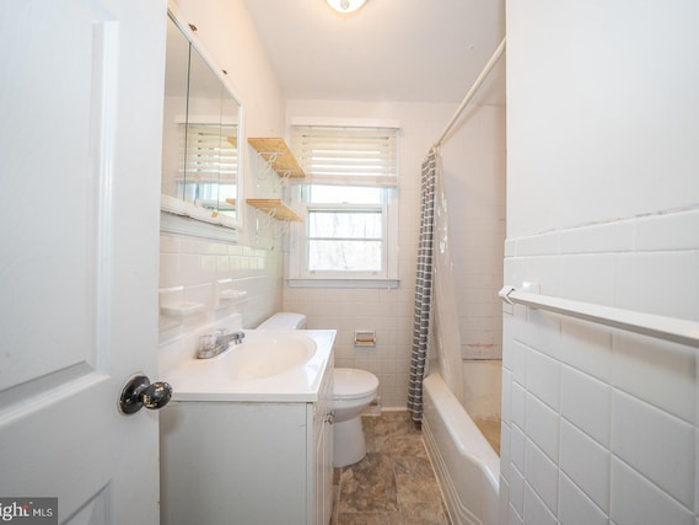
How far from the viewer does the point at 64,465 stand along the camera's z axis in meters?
0.36

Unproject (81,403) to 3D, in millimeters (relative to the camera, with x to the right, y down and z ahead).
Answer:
(-372, 199, 387)

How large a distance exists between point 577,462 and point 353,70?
2.14 metres

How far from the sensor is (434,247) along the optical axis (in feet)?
5.50

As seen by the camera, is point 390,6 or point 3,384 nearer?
point 3,384

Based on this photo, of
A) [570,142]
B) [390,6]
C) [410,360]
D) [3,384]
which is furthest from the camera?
[410,360]

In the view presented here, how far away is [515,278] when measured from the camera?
2.21 ft

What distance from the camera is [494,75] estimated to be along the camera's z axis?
1.67 metres

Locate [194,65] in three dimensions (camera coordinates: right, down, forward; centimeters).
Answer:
(-55, -71, 97)

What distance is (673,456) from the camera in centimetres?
33

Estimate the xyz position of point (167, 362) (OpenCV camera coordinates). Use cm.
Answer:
(-54, 30, 81)

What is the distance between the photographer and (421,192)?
190cm

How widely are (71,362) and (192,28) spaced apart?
1.13m

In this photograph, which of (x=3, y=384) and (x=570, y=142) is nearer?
(x=3, y=384)

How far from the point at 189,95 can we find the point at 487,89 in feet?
6.26

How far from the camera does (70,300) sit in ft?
1.26

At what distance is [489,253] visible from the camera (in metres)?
1.93

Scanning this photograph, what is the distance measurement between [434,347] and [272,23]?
7.21 feet

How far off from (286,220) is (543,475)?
181 cm

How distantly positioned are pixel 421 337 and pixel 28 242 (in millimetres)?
1706

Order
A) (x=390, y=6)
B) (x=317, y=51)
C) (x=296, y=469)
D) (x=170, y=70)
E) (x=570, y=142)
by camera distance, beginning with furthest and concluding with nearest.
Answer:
(x=317, y=51)
(x=390, y=6)
(x=170, y=70)
(x=296, y=469)
(x=570, y=142)

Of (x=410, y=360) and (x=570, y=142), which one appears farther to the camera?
(x=410, y=360)

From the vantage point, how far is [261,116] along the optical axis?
1547 millimetres
